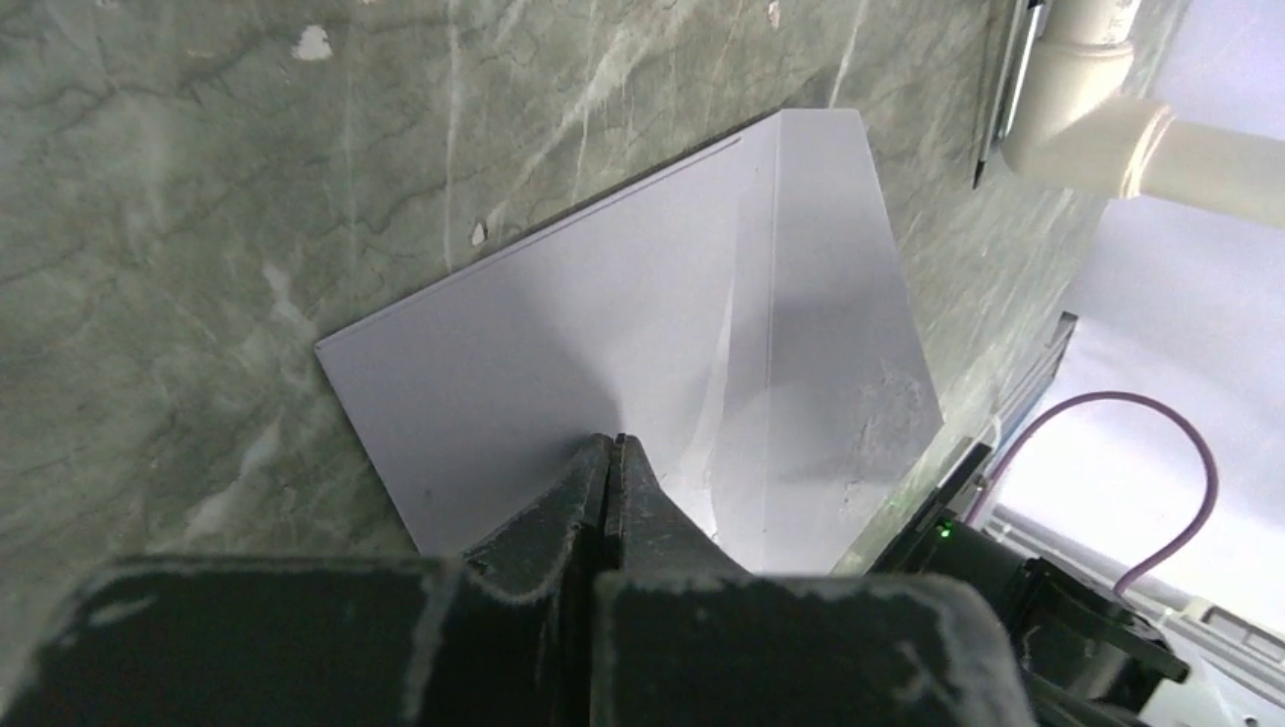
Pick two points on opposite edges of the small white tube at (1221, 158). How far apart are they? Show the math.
Actual size: about 2.5 cm
Opposite edges: (1211, 210), (1227, 131)
Size in the image = sqrt((1227 - 1211)^2 + (210 - 131)^2) = 81 px
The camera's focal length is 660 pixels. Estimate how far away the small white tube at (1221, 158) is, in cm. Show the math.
Depth = focal length * actual size / size in the image = 660 * 2.5 / 81 = 20.4 cm
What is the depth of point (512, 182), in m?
0.11
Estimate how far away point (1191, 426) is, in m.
0.58
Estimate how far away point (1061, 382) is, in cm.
65.5
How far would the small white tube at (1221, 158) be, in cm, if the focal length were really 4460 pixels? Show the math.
Depth = focal length * actual size / size in the image = 4460 * 2.5 / 81 = 137.7 cm
